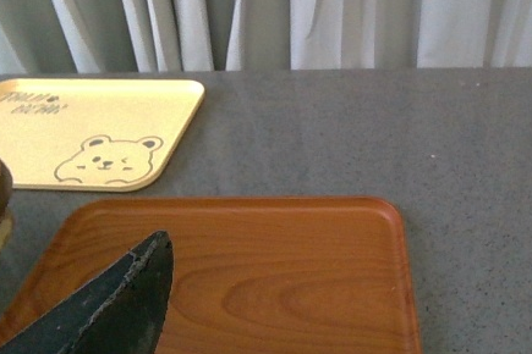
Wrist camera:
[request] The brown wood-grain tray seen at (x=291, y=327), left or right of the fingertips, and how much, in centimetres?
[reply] Left by 3.9 cm.
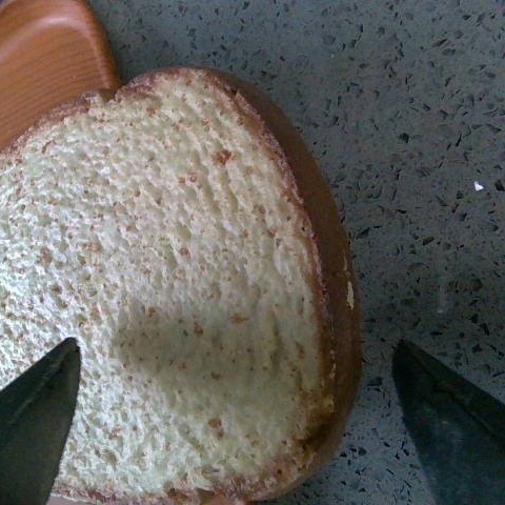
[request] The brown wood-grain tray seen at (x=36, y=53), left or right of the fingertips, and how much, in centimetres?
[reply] Left by 7.3 cm.
